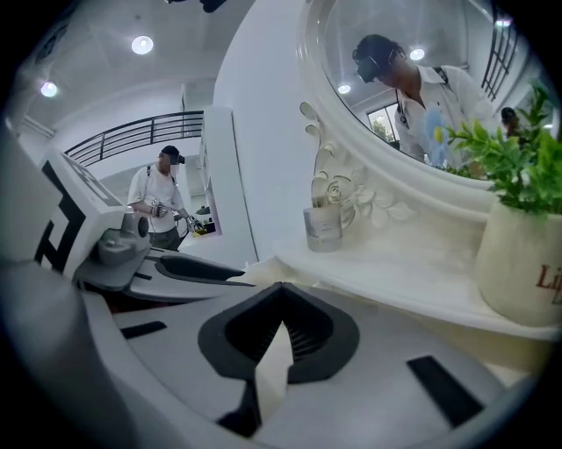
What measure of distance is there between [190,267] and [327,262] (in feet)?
0.587

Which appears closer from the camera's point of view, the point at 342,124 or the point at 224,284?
the point at 224,284

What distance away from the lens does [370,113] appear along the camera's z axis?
188mm

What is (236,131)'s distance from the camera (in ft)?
3.119

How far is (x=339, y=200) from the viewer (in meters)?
0.240

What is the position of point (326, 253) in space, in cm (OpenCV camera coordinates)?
(7.2, 5.8, 21.9)

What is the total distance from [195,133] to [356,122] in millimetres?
4108

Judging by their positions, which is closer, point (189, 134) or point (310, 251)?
point (310, 251)

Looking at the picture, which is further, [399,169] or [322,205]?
[322,205]

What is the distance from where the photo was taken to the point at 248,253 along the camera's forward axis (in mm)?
1140

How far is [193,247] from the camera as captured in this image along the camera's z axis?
35.65 inches

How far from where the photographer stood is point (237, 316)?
6.1 cm

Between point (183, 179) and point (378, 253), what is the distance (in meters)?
3.843

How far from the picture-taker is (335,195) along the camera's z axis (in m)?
0.244

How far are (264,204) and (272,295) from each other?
67.5cm

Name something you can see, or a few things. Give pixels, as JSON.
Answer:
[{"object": "railed balcony", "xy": [141, 131]}]

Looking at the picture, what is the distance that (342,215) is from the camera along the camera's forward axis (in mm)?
250

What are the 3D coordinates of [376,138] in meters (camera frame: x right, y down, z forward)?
(0.151, -0.135, 0.171)
